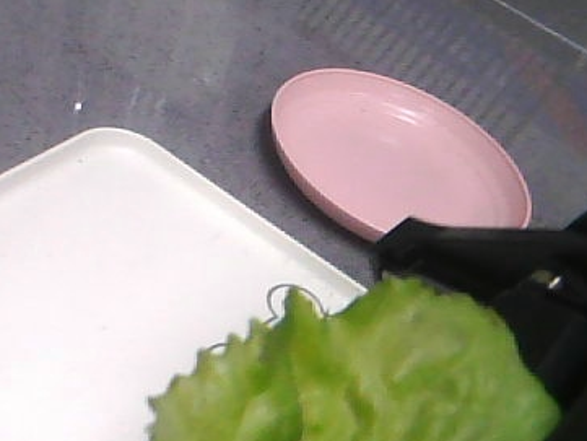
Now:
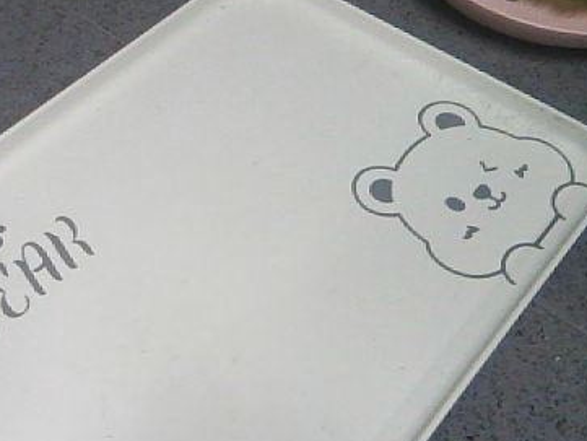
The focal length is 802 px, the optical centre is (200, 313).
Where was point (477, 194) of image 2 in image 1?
hidden
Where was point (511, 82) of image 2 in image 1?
[349, 273]
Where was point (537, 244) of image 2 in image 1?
hidden
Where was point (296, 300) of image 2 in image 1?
out of view
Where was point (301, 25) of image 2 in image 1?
[157, 190]
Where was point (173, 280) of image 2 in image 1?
out of view
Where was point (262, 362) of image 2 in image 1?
out of view
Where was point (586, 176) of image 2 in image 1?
hidden
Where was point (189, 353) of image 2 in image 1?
out of view
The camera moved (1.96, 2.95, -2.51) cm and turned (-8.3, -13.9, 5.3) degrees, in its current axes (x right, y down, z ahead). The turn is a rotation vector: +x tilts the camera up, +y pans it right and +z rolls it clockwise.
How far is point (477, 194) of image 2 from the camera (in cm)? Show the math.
Same point in image 1: hidden, so can't triangulate
Depth ~ 43.1 cm
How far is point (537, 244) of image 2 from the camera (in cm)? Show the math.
Same point in image 1: hidden, so can't triangulate
Depth ~ 41.4 cm
